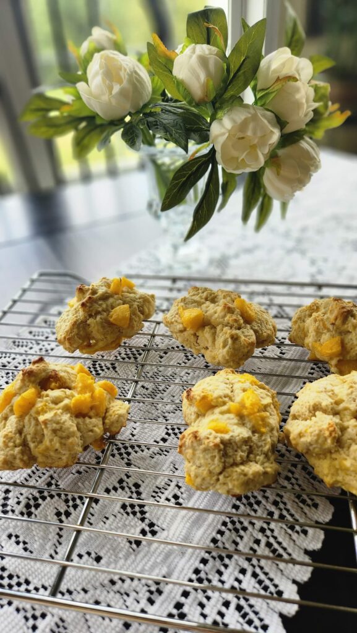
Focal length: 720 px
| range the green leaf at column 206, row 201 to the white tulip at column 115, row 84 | 13.4 cm |
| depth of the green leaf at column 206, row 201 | 68.0 cm |
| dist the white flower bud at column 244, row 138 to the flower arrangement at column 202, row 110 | 5.4 cm |
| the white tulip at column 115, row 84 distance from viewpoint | 64.9 cm |
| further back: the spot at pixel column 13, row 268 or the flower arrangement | The spot at pixel column 13, row 268 |
